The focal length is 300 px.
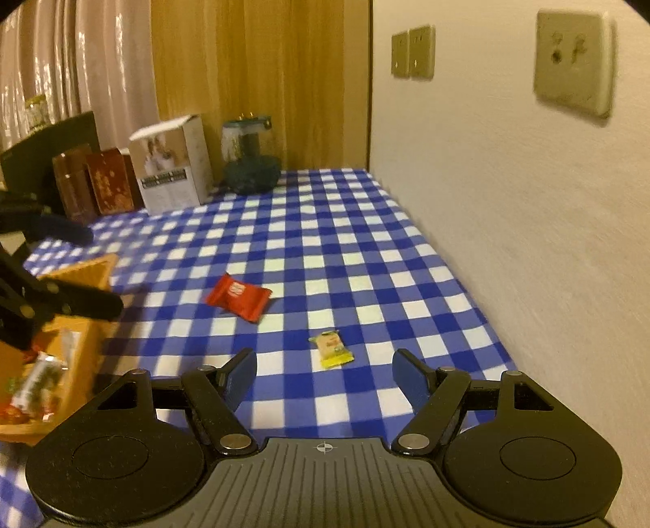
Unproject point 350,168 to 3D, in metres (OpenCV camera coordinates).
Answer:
(0.070, -0.288, 0.740)

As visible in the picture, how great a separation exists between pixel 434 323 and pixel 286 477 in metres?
0.301

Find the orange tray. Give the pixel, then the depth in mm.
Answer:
(87, 271), 329 mm

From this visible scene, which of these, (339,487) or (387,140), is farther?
(387,140)

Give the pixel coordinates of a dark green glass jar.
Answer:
(248, 162)

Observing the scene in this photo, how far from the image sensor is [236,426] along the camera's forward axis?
0.063 m

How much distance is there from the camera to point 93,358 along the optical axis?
255 millimetres

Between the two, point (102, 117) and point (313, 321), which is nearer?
point (313, 321)

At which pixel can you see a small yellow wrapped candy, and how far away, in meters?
(331,348), 0.286 meters

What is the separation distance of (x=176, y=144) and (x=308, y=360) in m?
0.493

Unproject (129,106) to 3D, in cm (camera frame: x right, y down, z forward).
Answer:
(-101.9, -91.8, 115.4)

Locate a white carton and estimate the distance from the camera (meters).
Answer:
(170, 166), 0.529 meters

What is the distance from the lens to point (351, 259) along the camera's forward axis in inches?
16.62

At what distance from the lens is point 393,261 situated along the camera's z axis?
41.5 centimetres

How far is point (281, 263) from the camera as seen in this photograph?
420 mm

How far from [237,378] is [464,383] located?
7.6cm

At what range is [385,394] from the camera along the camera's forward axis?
0.253 m

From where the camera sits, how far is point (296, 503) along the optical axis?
41 mm

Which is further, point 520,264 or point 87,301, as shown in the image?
point 520,264

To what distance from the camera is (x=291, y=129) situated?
2.159 feet

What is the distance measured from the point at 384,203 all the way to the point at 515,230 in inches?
12.97
